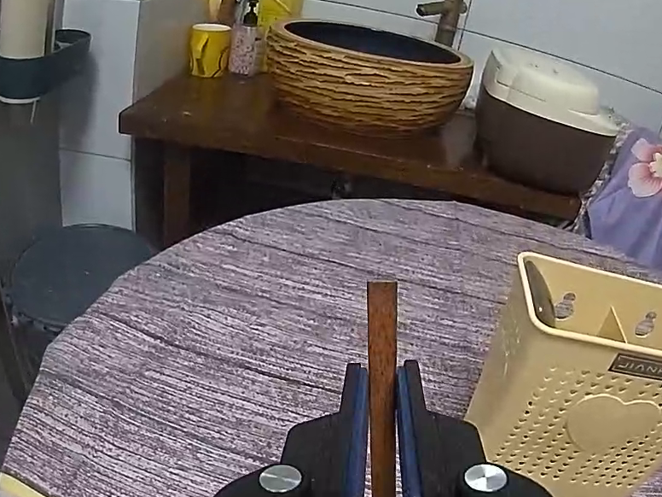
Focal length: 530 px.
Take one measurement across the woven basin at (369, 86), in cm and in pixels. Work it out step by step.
Real span: about 34.6 cm
Edges: (263, 59), (461, 102)
Apparent span = sqrt((461 - 263)^2 + (102 - 59)^2) = 203 px
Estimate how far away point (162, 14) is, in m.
0.830
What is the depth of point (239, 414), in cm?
33.2
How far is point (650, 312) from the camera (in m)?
0.296
